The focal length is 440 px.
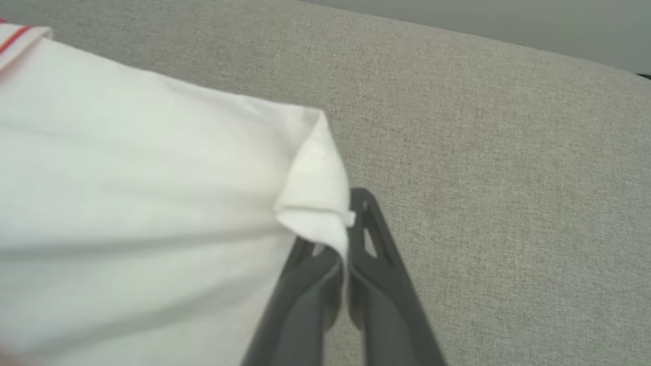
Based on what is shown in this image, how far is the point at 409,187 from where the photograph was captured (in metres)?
0.270

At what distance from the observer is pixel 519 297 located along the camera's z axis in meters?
0.247

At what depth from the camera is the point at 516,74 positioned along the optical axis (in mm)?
335

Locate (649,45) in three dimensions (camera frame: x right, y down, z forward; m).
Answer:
(0.394, -0.167, 0.508)

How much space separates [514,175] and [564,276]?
0.068m

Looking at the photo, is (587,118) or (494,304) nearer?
(494,304)

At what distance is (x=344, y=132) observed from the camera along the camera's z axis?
11.13 inches

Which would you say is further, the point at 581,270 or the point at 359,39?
the point at 359,39

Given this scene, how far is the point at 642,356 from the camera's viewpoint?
0.242 m

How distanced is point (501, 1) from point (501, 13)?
19 millimetres

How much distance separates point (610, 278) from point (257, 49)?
10.85 inches

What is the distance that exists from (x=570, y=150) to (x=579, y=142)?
12 mm

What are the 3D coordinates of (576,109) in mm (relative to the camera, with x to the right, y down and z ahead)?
(189, -55, 321)

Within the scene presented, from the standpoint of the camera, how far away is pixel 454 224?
263mm

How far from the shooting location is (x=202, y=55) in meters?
0.304

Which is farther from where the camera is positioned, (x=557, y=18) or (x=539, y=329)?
(x=557, y=18)

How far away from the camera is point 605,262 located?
26.4cm
